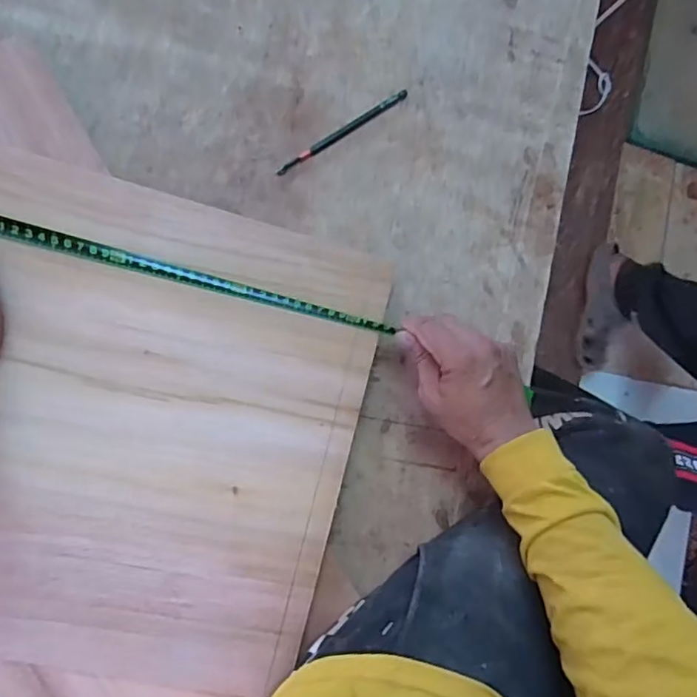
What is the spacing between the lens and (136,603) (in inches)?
18.56

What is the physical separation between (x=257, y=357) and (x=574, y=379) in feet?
3.307

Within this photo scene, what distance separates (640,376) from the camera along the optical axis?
1.371m

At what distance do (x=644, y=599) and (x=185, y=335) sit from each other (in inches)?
14.87

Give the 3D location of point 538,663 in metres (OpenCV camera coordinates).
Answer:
(0.134, 0.222, 0.403)

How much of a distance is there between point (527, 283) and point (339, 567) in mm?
324

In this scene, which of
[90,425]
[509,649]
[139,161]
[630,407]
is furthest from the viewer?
[630,407]

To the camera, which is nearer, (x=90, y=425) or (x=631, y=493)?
(x=90, y=425)

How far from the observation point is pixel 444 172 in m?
0.549

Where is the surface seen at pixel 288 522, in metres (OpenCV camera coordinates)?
(-0.051, 0.148, 0.486)

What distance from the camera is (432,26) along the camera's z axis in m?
0.544

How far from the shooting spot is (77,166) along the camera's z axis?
1.529ft

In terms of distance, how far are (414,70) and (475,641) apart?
49.5 centimetres

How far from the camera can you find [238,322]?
0.473 metres

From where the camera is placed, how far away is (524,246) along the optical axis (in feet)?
1.845

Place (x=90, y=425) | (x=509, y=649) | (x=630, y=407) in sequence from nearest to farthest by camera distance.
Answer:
(x=509, y=649) < (x=90, y=425) < (x=630, y=407)

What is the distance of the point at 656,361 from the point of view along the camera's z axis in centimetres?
135.8

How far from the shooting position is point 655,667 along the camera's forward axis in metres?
0.336

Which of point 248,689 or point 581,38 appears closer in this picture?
point 248,689

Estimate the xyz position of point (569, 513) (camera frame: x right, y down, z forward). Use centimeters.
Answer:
(15.8, 11.8, 41.0)

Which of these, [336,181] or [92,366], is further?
[336,181]

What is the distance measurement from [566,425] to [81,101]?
56.5cm

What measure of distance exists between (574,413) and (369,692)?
365 mm
